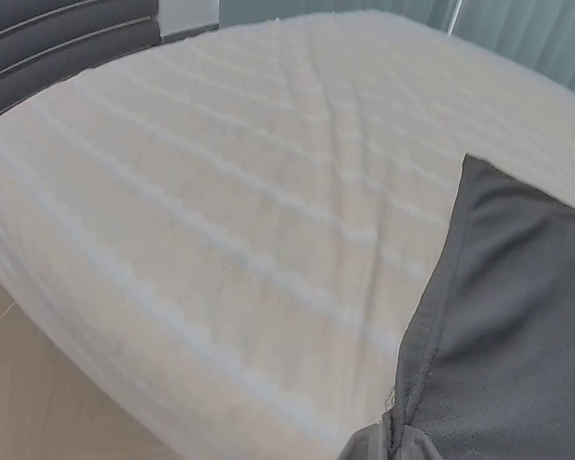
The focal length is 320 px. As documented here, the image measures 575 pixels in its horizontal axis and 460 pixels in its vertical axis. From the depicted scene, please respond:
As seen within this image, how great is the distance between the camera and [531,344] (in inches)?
7.38

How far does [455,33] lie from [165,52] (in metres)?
1.41

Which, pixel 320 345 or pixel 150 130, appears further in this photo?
pixel 150 130

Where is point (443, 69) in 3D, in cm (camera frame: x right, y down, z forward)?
(36.0, -41.0, 70.6)

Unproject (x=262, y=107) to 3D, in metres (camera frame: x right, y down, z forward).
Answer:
(-0.041, -0.172, 0.464)

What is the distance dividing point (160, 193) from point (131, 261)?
8.3cm

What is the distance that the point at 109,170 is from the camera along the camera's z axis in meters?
0.35

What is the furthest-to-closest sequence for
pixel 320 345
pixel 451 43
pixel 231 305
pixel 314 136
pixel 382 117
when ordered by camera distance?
pixel 451 43 > pixel 382 117 > pixel 314 136 > pixel 231 305 > pixel 320 345

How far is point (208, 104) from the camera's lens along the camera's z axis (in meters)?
0.47

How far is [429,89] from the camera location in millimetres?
584

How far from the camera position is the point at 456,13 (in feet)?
4.21

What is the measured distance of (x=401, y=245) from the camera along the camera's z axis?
28.4 centimetres

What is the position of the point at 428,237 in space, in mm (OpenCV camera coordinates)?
(133, 5, 293)

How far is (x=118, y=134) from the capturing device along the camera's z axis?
0.41 meters

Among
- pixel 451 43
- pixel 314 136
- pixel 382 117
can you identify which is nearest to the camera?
pixel 314 136

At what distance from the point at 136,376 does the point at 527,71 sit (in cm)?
139.9

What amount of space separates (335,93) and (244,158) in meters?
0.23

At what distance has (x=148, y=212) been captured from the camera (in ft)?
1.01

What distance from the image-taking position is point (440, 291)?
0.733 feet

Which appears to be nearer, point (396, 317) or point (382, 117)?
point (396, 317)

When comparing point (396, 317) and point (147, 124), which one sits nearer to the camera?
point (396, 317)

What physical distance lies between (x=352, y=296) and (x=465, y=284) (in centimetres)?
9.0

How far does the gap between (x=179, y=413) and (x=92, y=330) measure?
10.0 cm
